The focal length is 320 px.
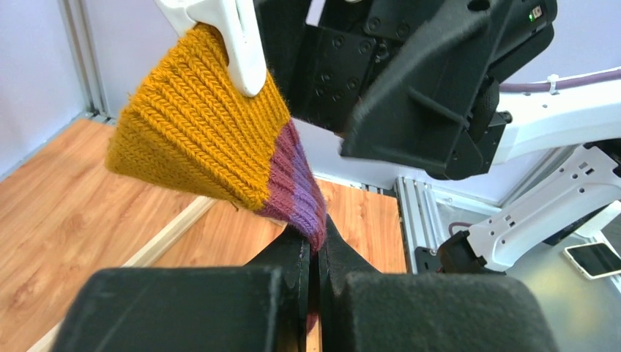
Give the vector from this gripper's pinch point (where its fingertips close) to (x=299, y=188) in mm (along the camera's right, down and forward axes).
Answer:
(-5, -15, -43)

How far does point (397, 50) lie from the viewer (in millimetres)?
157

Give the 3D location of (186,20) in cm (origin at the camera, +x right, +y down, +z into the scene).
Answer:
(-3.6, -4.4, 8.7)

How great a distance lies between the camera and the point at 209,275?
3.4cm

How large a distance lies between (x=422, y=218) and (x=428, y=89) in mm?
631

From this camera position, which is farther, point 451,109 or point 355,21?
point 355,21

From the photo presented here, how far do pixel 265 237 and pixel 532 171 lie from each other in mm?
648

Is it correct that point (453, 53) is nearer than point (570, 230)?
Yes

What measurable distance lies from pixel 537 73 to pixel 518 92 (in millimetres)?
405

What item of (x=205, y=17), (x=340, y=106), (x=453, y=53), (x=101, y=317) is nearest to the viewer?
(x=101, y=317)

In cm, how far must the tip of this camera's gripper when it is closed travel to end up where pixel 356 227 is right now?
49.8

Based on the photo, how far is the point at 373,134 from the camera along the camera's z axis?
0.09 metres

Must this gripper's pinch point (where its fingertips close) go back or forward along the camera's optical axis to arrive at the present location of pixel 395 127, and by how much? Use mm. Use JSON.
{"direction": "back", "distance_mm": 51}

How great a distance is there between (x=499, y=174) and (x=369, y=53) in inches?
29.21

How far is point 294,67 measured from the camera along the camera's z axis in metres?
0.17

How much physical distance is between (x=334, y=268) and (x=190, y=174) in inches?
1.88

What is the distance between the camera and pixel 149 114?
8.0 centimetres

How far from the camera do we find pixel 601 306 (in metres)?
0.65

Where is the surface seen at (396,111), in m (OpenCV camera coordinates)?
(0.024, -0.020, 0.094)

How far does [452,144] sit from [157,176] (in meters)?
0.11

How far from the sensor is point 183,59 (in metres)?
0.08

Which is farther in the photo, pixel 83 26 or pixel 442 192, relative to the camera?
pixel 442 192

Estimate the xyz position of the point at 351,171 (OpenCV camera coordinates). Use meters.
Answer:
(0.086, -0.018, 0.780)

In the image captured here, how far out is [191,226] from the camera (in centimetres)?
53.7

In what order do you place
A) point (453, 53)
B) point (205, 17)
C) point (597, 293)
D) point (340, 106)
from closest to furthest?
point (205, 17), point (453, 53), point (340, 106), point (597, 293)

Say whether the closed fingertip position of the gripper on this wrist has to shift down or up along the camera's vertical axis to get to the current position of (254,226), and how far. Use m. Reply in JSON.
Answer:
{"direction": "down", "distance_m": 0.068}

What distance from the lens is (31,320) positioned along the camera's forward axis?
1.260 ft
